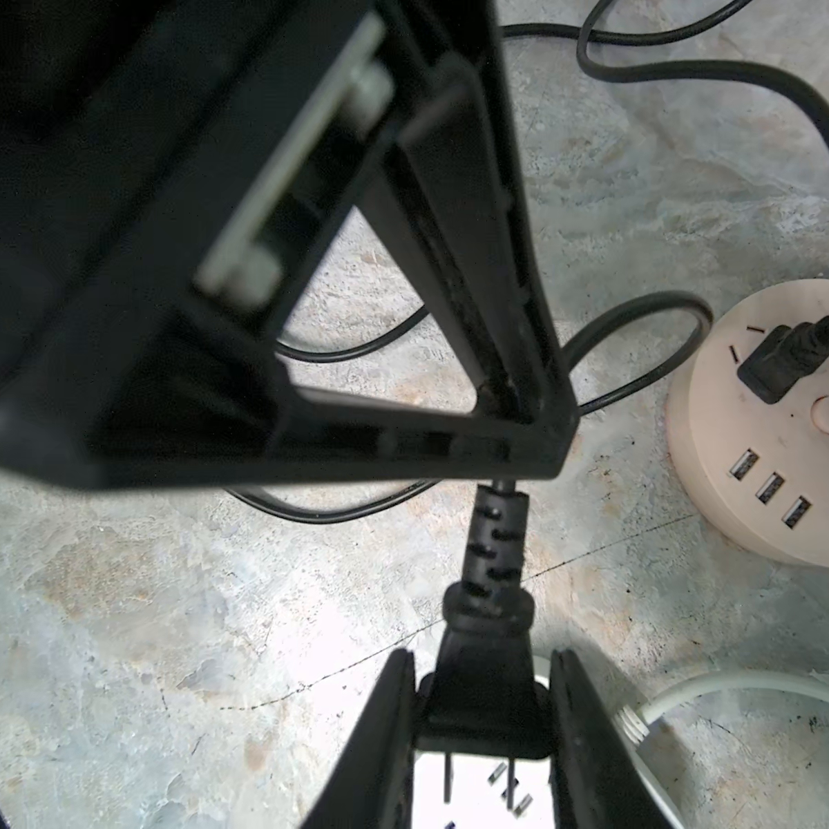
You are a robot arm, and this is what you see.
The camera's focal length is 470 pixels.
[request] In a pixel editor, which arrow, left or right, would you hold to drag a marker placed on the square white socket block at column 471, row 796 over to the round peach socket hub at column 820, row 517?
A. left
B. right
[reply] B.
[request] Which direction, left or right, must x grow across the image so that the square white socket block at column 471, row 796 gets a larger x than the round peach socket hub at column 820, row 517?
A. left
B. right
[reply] A.
